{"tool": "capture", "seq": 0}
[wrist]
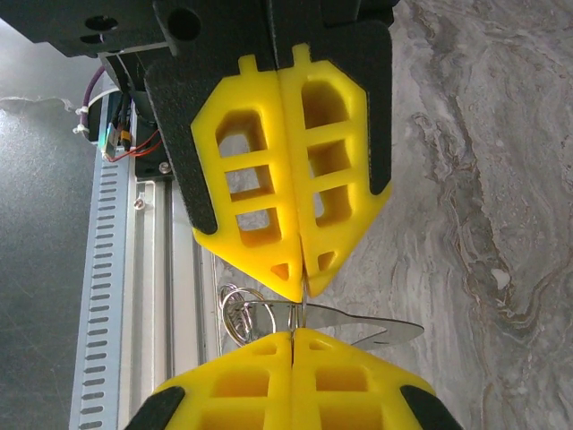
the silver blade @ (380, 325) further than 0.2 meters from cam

yes

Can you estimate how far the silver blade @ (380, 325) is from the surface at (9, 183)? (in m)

0.433 meters

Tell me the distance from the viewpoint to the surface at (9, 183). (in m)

0.392 meters

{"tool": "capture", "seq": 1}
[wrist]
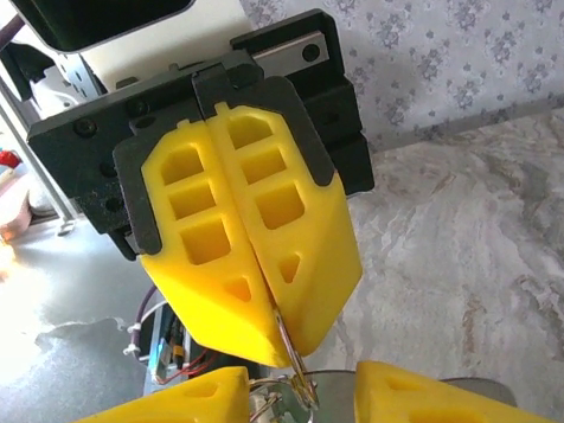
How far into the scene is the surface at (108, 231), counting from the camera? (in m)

0.163 meters

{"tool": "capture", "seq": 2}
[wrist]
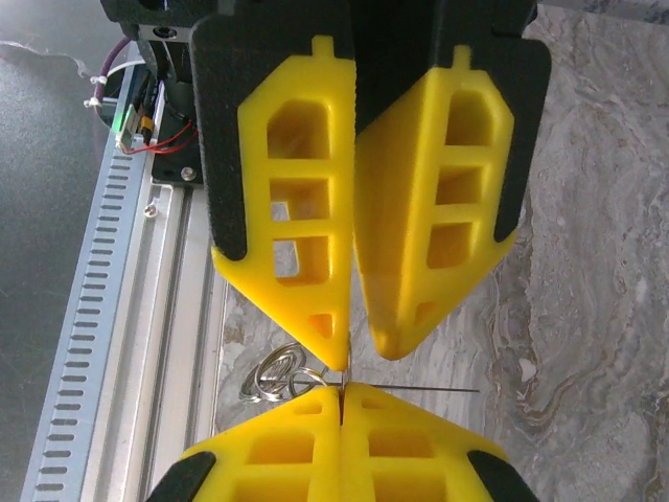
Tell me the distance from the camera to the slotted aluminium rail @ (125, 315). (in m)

0.350 meters

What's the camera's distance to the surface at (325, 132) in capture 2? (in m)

0.074 meters

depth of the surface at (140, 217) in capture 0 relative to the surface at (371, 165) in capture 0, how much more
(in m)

0.295 meters

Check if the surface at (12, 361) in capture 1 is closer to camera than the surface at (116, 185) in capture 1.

no

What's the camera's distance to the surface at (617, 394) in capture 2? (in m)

0.402 meters

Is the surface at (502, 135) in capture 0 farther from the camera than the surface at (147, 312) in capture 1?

no

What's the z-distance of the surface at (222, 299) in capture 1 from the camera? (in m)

0.099 meters

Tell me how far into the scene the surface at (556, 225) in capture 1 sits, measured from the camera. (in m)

0.515 meters

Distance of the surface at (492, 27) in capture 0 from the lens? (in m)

0.535 meters

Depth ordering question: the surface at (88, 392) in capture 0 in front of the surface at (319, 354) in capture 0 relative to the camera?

no

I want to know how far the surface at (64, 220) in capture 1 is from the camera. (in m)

0.754 meters

